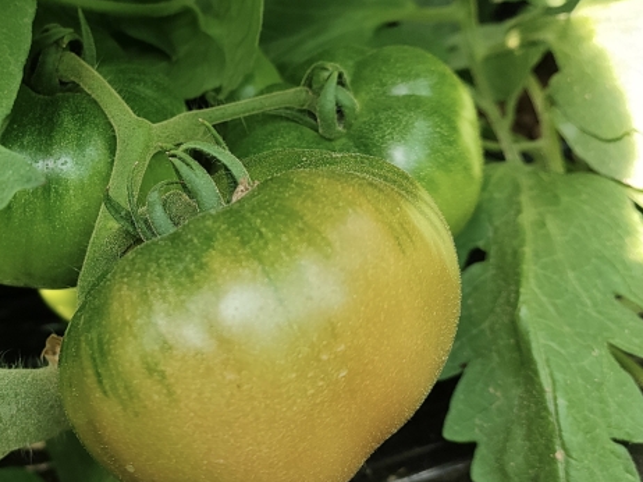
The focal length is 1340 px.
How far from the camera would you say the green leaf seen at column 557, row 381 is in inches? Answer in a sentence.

The z-distance from the camera to the green leaf seen at column 557, row 381 is 11.6 in.

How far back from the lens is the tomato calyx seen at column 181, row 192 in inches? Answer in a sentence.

In camera coordinates, the tomato calyx seen at column 181, row 192 has a depth of 10.5 in.

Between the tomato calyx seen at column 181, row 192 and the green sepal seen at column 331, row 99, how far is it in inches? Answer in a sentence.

The Euclidean distance from the green sepal seen at column 331, row 99 to the tomato calyx seen at column 181, row 192 measures 2.0 in.

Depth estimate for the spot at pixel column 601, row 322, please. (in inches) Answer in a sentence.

Measured from the camera, the spot at pixel column 601, row 322 is 11.9 in away.

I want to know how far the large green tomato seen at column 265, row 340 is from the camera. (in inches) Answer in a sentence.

Measured from the camera, the large green tomato seen at column 265, row 340 is 9.1 in away.

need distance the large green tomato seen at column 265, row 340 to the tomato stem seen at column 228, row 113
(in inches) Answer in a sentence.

The Euclidean distance from the large green tomato seen at column 265, row 340 to the tomato stem seen at column 228, row 113 measures 2.9 in.

